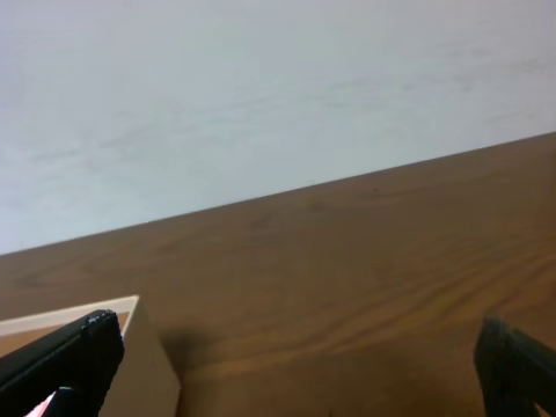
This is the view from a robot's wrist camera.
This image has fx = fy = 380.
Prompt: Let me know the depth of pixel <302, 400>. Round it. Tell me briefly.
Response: Its depth is about 29 centimeters.

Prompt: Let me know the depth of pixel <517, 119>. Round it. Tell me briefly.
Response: Its depth is about 63 centimeters.

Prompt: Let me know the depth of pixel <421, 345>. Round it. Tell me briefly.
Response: Its depth is about 32 centimeters.

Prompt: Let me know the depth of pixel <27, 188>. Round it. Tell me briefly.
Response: Its depth is about 59 centimeters.

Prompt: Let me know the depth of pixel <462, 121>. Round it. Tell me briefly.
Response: Its depth is about 62 centimeters.

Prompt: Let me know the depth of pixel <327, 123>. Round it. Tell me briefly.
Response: Its depth is about 60 centimeters.

